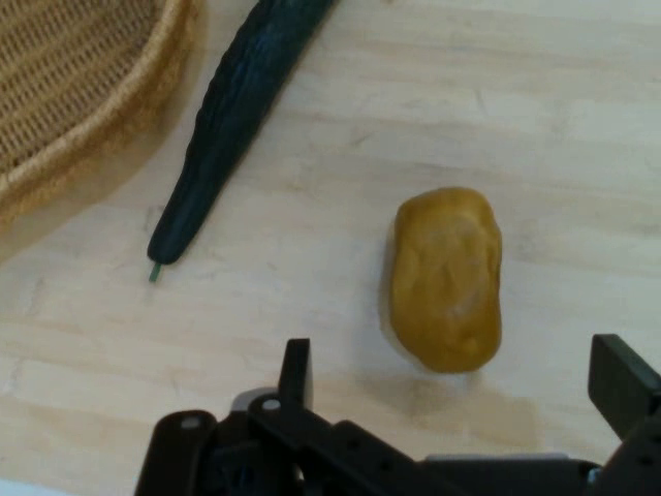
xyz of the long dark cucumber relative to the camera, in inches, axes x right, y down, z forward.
(-1.5, -4.3, 13.7)
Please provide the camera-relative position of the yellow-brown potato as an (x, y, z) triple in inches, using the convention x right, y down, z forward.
(2.2, 0.0, 11.8)
